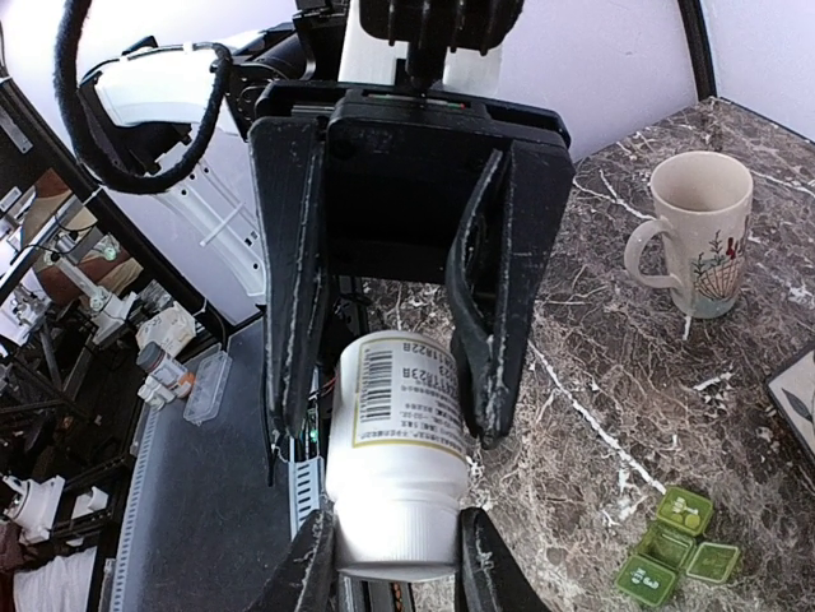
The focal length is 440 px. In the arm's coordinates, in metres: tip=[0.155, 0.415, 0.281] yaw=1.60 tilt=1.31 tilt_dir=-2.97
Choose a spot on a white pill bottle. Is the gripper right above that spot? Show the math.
White pill bottle: at (397, 459)
Going straight down, the gripper lands at: (397, 528)
Offset right in the picture ≈ 0.009 m
Offset up in the picture ≈ 0.009 m
Picture right, in the arm's axes = (cos(yaw), sin(yaw)) = (cos(1.60), sin(1.60)) = (-0.029, 1.000)
Picture up, in the arm's axes = (-sin(yaw), cos(yaw)) = (-1.000, -0.029)
Move = offset right · picture right + offset up · picture up = 0.009 · (-0.029, 1.000) + 0.009 · (-1.000, -0.029) = (-0.009, 0.009) m
Target = tip + move = (0.155, 0.415) + (-0.009, 0.009) = (0.146, 0.424) m
Length of the move = √((-0.009)² + 0.009²) = 0.013 m
Lined up (within 0.02 m)? 0.013 < 0.02, so yes
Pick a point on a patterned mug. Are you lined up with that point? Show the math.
Patterned mug: at (701, 188)
Going straight down, the gripper lands at: (397, 528)
Offset right in the picture ≈ 0.228 m
Offset up in the picture ≈ 0.273 m
Picture right, in the arm's axes = (cos(yaw), sin(yaw)) = (cos(1.60), sin(1.60)) = (-0.029, 1.000)
Picture up, in the arm's axes = (-sin(yaw), cos(yaw)) = (-1.000, -0.029)
Move = offset right · picture right + offset up · picture up = 0.228 · (-0.029, 1.000) + 0.273 · (-1.000, -0.029) = (-0.280, 0.220) m
Target = tip + move = (0.155, 0.415) + (-0.280, 0.220) = (-0.125, 0.635) m
Length of the move = √((-0.280)² + 0.220²) = 0.356 m
Lined up (within 0.02 m)? 0.356 ≥ 0.02, so no
